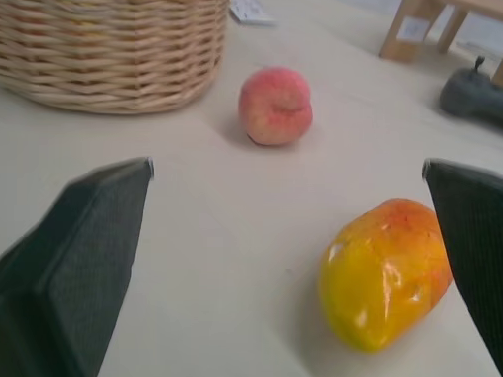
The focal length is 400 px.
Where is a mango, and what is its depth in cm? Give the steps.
Pixel: (386, 274)
Endpoints: (347, 226), (421, 318)
Span in pixels = sqrt((421 - 347)^2 + (318 - 226)^2) = 118 px
Actual span ≈ 5.6 cm
Distance from the camera = focal length * actual span / span in pixels = 400 * 5.6 / 118 = 19.0 cm
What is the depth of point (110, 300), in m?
0.075
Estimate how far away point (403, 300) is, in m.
0.181
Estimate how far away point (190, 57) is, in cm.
31.0
